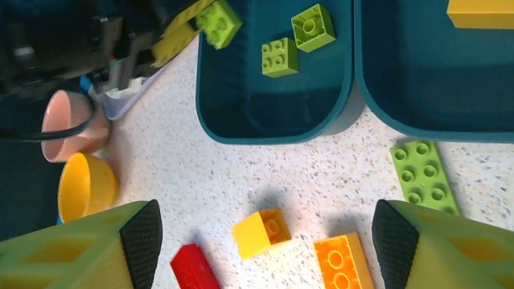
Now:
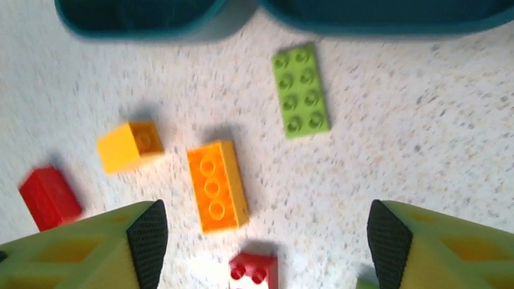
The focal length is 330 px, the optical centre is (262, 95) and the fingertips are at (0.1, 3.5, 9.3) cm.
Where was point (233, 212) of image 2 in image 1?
out of view
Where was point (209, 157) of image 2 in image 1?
[336, 249]
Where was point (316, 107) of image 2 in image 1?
[446, 201]
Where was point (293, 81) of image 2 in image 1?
[417, 174]
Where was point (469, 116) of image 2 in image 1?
out of view
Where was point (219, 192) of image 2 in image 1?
[349, 286]
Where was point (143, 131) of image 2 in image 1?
[271, 217]
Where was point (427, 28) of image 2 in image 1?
out of view
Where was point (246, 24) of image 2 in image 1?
[361, 115]
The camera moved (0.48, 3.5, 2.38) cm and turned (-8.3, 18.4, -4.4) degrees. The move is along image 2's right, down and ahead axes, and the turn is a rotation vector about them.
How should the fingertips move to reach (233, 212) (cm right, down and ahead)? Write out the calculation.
Same point in image 1: out of view, so can't triangulate
Depth by eye ≈ 23.7 cm
Right of the camera = (x − centre x) × depth ÷ focal length = (233 − 262) × 23.7 ÷ 330 = -2.1 cm
Down from the camera = (y − centre y) × depth ÷ focal length = (212 − 95) × 23.7 ÷ 330 = 8.4 cm
Offset = (right, down, depth) − fingertips = (-2.1, 8.4, 23.7) − (0.1, 3.5, 9.3) = (-2.2, 4.9, 14.4) cm
Between the fingers? no
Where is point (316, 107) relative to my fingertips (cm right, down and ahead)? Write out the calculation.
Same point in image 1: (446, 201)
Lens distortion: small
With the camera's turn undone = (446, 201) rotated by (8.3, -18.4, 4.4) degrees = (315, 150)
Disparity in y = 150 − 107 = 43 px
Pixels from centre = 150 − 95 = 55 px
Depth = (focal length × move down − pixels from centre × move ahead) ÷ disparity = (330 × 3.5 − 55 × 2.38) ÷ 43 = (1155 − 130.9) ÷ 43 = 1024.1 ÷ 43 = 23.8 cm
Right of the camera = (x − centre x) × depth ÷ focal length = (316 − 262) × 23.8 ÷ 330 = 3.9 cm
Down from the camera = (y − centre y) × depth ÷ focal length = (107 − 95) × 23.8 ÷ 330 = 0.9 cm
Offset = (right, down, depth) − fingertips = (3.9, 0.9, 23.8) − (0.1, 3.5, 9.3) = (3.8, -2.6, 14.5) cm
Between the fingers? no
